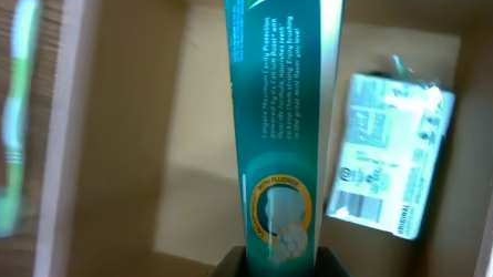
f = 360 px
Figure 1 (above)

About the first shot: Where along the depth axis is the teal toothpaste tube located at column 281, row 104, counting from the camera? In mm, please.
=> 71
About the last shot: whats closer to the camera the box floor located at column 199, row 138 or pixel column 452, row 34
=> pixel column 452, row 34
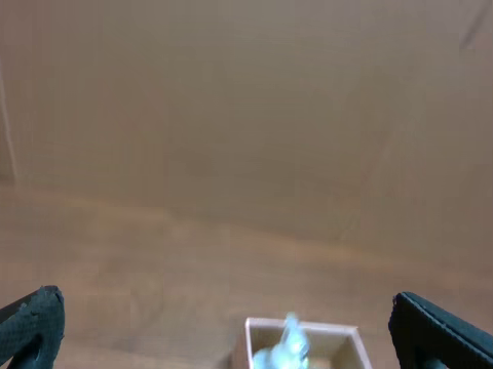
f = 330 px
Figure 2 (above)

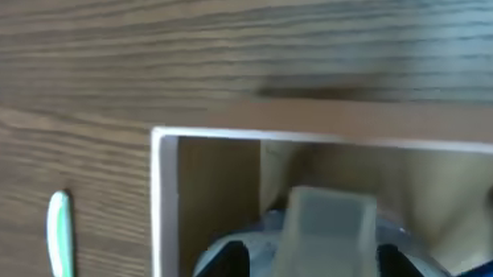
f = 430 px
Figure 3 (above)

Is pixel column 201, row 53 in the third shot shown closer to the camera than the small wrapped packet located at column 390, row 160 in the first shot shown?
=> nope
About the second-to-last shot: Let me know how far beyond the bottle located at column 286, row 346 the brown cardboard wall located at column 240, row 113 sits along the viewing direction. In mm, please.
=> 250
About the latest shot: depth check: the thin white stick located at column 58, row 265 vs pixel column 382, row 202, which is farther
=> thin white stick located at column 58, row 265
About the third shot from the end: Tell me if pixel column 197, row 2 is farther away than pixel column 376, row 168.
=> yep
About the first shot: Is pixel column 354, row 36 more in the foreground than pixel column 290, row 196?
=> nope
